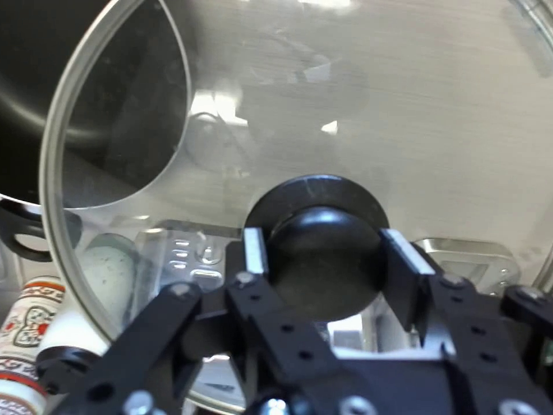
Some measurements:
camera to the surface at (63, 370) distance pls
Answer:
429 millimetres.
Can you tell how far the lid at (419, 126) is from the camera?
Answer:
455 millimetres.
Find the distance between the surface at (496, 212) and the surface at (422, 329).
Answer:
448 millimetres.
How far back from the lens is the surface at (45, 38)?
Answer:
382 millimetres.
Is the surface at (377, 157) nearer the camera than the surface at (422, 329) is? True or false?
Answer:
False.
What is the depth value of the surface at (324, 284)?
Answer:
157 millimetres.
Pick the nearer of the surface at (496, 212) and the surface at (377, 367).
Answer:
The surface at (377, 367).
